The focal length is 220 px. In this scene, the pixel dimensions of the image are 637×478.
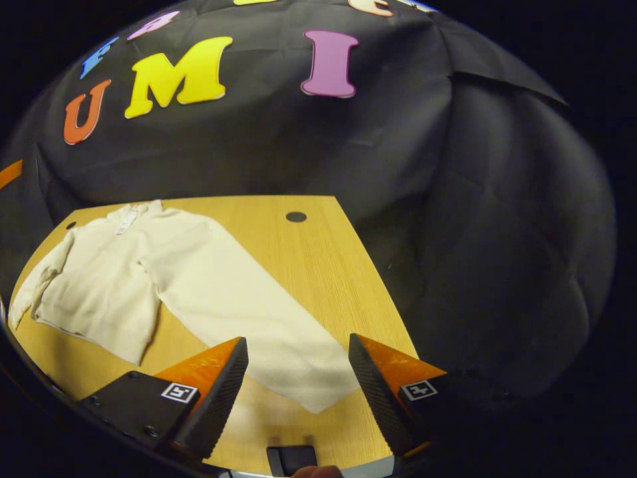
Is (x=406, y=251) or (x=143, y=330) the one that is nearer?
(x=143, y=330)

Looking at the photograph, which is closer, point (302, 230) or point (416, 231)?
point (302, 230)

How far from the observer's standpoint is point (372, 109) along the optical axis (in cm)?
50.5

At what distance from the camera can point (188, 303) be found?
276mm

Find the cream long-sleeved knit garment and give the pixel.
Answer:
(112, 279)

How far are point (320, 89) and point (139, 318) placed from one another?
28.13 inches

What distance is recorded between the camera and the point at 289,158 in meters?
0.584

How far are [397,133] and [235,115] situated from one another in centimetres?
47.7

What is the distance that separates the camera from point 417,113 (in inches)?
19.79

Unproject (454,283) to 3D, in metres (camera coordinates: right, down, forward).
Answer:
(0.394, 0.141, 0.511)

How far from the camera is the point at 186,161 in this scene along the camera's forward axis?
52.3 cm

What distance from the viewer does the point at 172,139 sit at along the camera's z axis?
46.5 cm

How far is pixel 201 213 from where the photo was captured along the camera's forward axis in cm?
52.5

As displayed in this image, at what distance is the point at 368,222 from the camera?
0.741 meters

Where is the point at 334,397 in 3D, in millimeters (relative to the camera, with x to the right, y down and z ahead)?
(25, 212, 186)

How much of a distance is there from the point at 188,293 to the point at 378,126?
676mm

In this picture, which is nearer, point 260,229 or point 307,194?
point 260,229

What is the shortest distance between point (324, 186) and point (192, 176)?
426 mm
